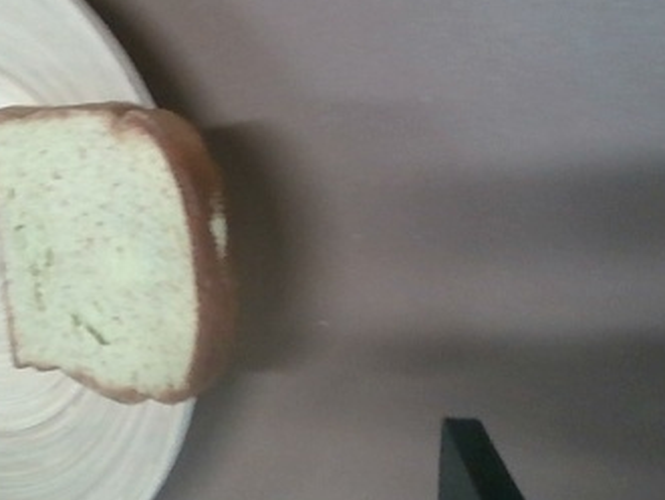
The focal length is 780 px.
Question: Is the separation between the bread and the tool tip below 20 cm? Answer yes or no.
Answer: Yes

